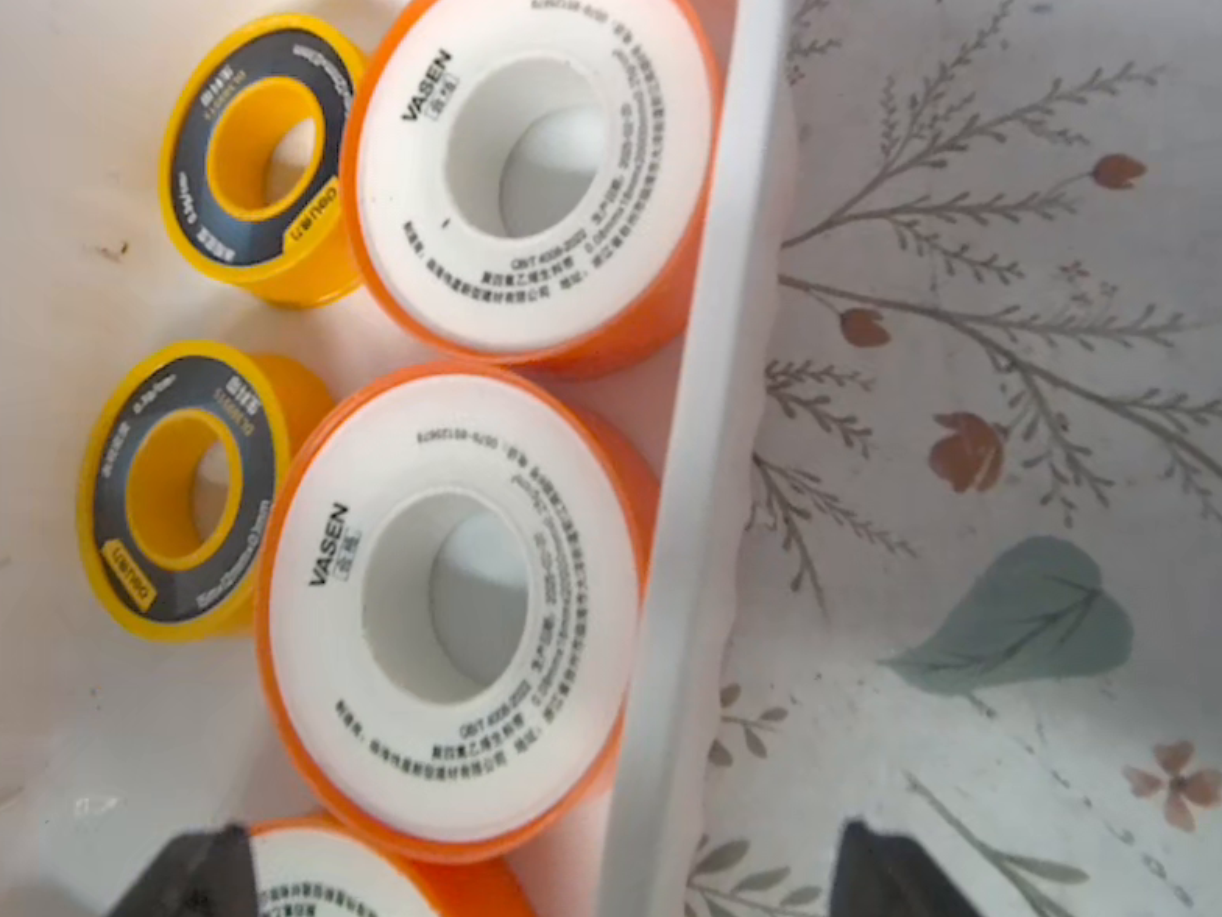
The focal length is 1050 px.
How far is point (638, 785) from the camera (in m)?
0.119
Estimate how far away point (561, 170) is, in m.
0.190
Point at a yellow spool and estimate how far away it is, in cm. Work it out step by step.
Pixel: (275, 80)
Edges: (258, 294), (264, 18)
Span in the image = √((264 - 258)² + (294 - 18)²) = 276 px
Real span ≈ 5.6 cm
Distance from the camera = focal length × real span / span in the image = 1050 × 5.6 / 276 = 21.3 cm
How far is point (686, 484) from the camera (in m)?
0.124
